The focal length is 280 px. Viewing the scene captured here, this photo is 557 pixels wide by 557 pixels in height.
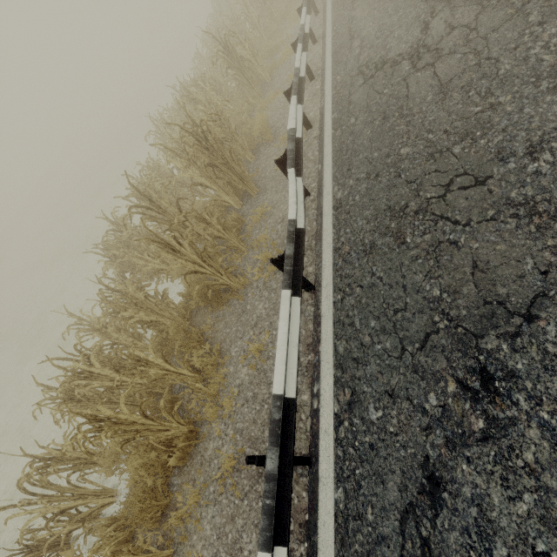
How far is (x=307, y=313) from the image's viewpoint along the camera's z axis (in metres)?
3.77

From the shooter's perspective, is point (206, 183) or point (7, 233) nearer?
point (206, 183)

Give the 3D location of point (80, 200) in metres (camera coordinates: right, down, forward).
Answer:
(-18.45, -7.26, 25.95)

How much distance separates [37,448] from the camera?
8.09 m

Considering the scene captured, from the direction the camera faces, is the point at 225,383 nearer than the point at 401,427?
No

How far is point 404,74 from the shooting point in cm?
456

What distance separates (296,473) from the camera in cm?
292

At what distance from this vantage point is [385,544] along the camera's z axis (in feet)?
7.04

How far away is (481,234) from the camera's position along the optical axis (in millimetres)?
2705

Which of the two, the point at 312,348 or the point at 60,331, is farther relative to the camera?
the point at 60,331

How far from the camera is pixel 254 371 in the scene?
3.91m

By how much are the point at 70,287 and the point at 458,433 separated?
56.0ft

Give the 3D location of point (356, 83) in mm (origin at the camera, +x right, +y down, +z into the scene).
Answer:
(1501, -3765, 5367)

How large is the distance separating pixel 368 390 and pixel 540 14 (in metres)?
5.01

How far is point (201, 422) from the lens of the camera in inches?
160

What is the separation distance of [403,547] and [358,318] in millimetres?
1890

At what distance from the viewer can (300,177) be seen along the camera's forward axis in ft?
13.2

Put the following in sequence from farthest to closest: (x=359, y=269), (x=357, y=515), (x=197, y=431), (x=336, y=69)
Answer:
(x=336, y=69), (x=197, y=431), (x=359, y=269), (x=357, y=515)

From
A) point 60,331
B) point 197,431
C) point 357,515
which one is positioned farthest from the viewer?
point 60,331

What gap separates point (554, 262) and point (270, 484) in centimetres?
285
